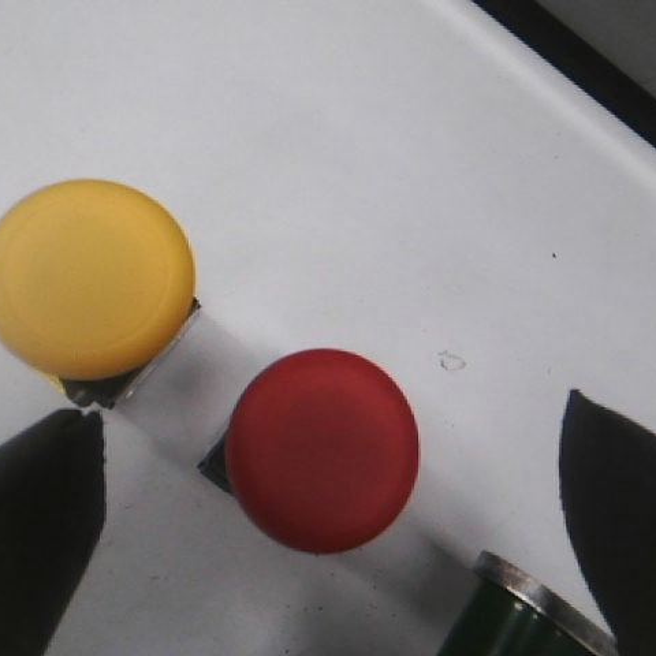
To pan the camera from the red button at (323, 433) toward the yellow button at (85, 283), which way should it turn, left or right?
left
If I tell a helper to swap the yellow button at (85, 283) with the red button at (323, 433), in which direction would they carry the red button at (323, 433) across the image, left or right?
left
